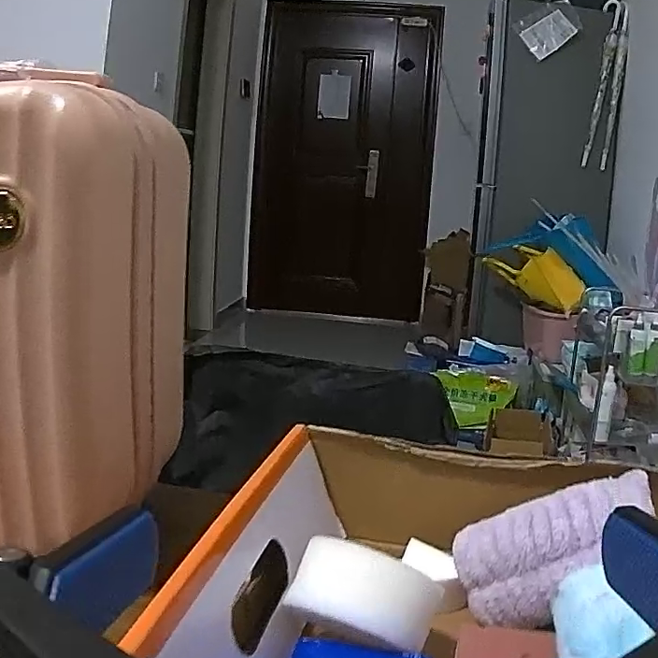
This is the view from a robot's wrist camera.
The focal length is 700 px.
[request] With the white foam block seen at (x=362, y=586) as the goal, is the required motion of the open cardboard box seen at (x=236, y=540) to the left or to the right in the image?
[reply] right
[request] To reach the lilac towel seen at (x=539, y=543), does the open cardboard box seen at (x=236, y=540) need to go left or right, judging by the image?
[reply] right
